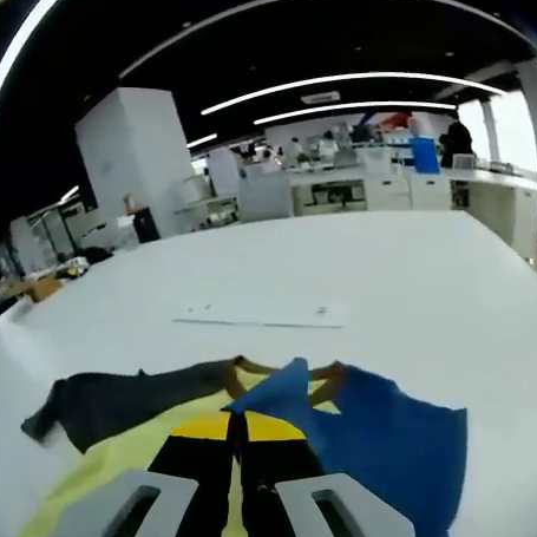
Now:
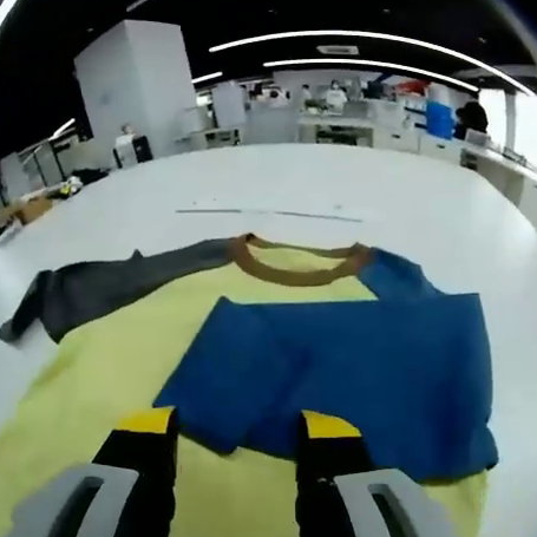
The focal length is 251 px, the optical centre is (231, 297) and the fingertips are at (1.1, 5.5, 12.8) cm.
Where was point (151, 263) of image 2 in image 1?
[155, 384]
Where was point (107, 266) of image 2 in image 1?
[118, 381]
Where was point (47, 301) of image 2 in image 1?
[66, 412]
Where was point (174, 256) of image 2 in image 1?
[173, 378]
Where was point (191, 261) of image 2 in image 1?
[189, 385]
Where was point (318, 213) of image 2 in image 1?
[304, 322]
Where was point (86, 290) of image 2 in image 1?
[101, 406]
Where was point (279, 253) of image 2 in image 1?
[264, 378]
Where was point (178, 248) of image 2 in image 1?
[177, 369]
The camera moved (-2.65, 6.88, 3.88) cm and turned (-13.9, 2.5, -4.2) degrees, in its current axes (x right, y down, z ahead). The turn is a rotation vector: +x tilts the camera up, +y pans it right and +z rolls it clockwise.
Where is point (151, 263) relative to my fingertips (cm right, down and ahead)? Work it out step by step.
Same point in image 1: (155, 384)
Lens distortion: too large to triangulate
Estimated depth: about 27.4 cm
Right of the camera: about -9.1 cm
Down from the camera: about -3.8 cm
From the fingertips = (right, down, depth) - fingertips = (-9.1, -3.8, 27.4) - (1.1, 5.5, 12.8) = (-10.2, -9.3, 14.6) cm
Between the fingers? no
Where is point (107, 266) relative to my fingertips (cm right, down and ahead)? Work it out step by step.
Same point in image 1: (118, 381)
Lens distortion: too large to triangulate
Estimated depth: about 29.3 cm
Right of the camera: about -15.9 cm
Down from the camera: about -4.0 cm
From the fingertips = (right, down, depth) - fingertips = (-15.9, -4.0, 29.3) - (1.1, 5.5, 12.8) = (-17.0, -9.5, 16.5) cm
Between the fingers? no
